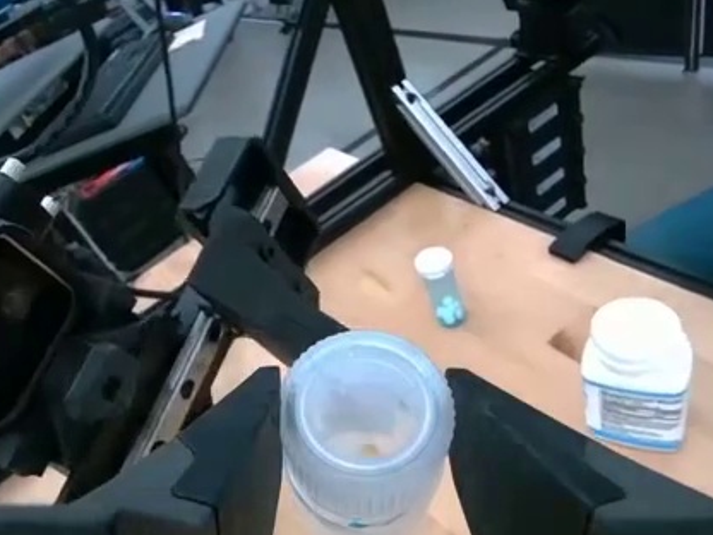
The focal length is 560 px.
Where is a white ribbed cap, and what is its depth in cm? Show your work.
Position in the image: (355, 441)
Edges: (365, 331), (365, 532)
Size in the image = 532 - 331 = 201 px
Physical size ~ 3.5 cm
Depth = focal length * physical size / size in the image = 560 * 3.5 / 201 = 9.8 cm
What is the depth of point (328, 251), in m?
0.560
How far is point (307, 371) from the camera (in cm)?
9.8
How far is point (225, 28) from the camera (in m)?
1.137
